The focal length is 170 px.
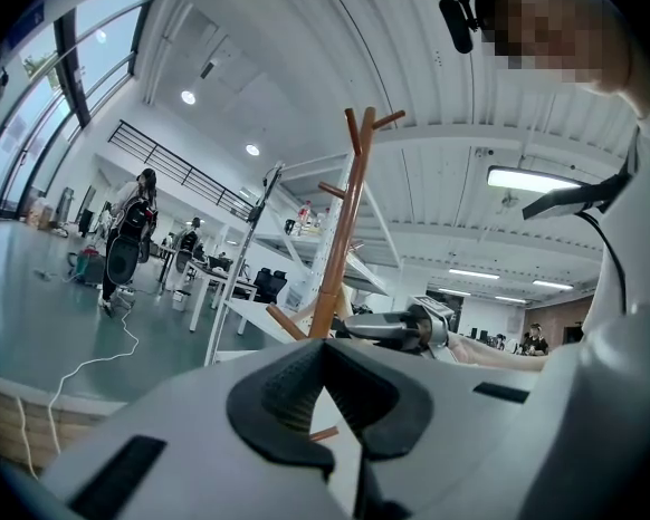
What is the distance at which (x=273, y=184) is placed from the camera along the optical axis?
1.047 meters

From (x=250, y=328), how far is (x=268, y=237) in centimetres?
234.7

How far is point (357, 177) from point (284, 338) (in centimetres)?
59.4

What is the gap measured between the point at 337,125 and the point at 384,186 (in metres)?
1.128

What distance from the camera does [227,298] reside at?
0.901 meters

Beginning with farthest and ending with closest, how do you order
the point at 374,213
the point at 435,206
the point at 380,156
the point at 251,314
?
1. the point at 435,206
2. the point at 380,156
3. the point at 374,213
4. the point at 251,314

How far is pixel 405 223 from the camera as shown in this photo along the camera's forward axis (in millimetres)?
3054

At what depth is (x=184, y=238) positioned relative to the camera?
2.675 metres

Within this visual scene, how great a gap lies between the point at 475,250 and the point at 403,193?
7.602 feet

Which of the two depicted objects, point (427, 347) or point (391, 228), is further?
point (391, 228)

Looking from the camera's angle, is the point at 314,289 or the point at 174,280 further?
the point at 174,280

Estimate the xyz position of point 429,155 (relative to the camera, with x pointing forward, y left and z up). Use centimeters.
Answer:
(151.8, -115.0, 115.2)

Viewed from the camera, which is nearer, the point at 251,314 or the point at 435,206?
the point at 251,314

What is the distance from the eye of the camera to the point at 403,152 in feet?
5.282

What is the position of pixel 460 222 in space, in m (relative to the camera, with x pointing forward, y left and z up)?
(2.412, -2.319, 0.641)

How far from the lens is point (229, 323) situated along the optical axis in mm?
2528

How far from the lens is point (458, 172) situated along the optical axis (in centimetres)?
154.6

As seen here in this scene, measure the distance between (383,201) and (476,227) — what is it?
67.61 inches

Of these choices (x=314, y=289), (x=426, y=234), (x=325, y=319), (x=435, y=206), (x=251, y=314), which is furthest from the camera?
(x=426, y=234)

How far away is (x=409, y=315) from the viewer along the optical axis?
0.223m

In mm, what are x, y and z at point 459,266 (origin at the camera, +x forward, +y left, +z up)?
(3934, -3686, -168)

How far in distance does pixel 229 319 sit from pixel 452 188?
4011 millimetres

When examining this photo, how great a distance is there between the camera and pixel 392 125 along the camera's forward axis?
1335 mm
